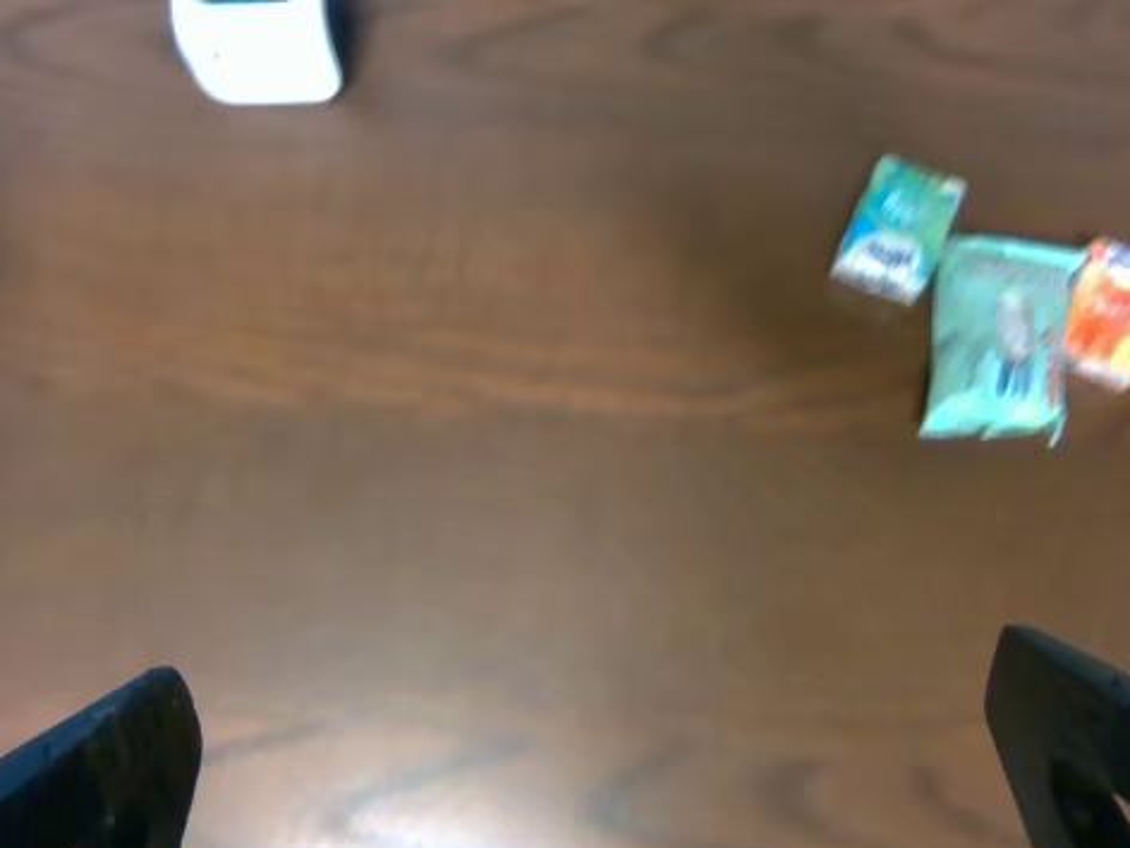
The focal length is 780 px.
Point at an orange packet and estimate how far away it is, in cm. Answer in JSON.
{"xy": [1124, 312], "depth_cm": 43.9}
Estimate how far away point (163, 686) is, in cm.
8.8
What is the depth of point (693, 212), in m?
0.489
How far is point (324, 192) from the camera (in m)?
0.497
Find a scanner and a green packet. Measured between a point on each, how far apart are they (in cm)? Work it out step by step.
Scanner: pixel (257, 49), depth ≈ 45.9 cm
Green packet: pixel (898, 228), depth ≈ 45.3 cm
Difference in the image plane ≈ 39.4 cm
Depth difference = 45.9 − 45.3 = 0.6 cm
Total distance = √(difference in the image plane² + depth difference²) = √(39.4² + 0.6²) = 39.4 cm
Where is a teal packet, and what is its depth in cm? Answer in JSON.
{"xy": [999, 341], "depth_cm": 43.1}
